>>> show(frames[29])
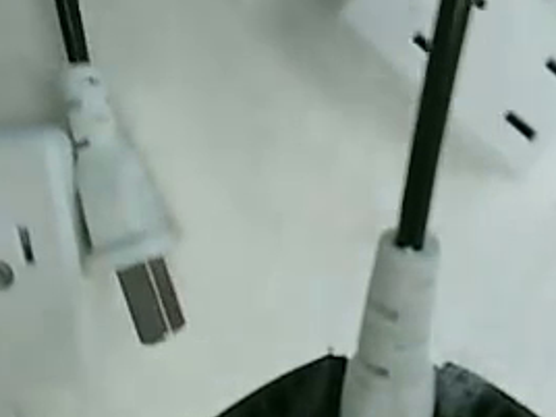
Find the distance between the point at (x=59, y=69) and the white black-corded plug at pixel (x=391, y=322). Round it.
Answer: 11 centimetres.
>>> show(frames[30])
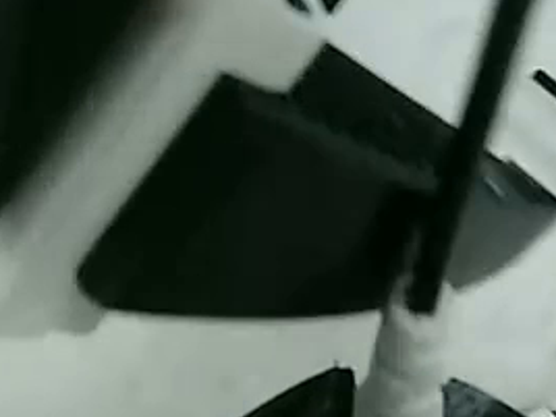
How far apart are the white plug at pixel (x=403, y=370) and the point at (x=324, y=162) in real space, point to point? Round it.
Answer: 3 centimetres.
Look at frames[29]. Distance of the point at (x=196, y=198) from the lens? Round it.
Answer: 20 centimetres.
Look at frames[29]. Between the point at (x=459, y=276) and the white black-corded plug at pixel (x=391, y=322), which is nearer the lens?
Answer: The white black-corded plug at pixel (x=391, y=322).
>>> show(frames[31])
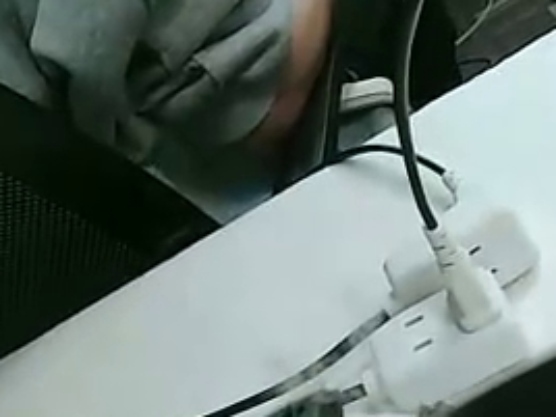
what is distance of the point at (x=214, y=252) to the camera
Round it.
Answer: 43 centimetres.
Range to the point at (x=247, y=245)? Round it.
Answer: 42 centimetres.
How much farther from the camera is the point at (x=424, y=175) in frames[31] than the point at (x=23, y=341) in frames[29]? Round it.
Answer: 20 centimetres.
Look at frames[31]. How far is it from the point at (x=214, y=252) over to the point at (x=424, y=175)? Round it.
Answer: 11 centimetres.
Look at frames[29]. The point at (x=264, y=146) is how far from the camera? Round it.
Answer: 20 centimetres.
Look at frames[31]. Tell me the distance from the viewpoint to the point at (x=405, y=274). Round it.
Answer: 31 centimetres.
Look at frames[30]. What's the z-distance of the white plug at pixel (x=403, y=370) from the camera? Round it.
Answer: 11 centimetres.
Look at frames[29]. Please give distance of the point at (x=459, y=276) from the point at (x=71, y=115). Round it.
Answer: 8 centimetres.
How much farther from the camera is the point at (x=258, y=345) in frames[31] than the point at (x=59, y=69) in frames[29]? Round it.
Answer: 18 centimetres.
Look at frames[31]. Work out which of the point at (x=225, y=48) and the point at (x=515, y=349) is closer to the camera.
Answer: The point at (x=515, y=349).
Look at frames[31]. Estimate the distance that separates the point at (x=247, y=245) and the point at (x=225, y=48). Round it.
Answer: 17 centimetres.
